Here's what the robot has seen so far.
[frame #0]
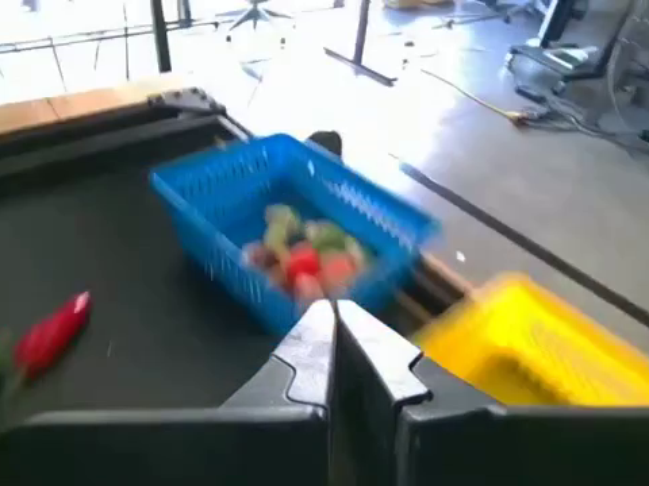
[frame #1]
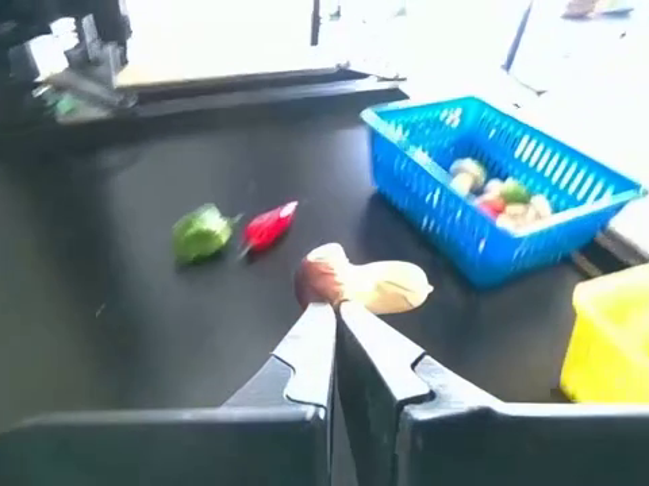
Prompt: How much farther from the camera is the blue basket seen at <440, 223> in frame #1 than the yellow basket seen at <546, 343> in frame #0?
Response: 2.9 inches

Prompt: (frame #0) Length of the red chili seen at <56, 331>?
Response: 2.1 inches

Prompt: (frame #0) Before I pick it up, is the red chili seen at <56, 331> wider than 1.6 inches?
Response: no

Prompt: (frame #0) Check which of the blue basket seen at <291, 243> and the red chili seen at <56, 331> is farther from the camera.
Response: the blue basket

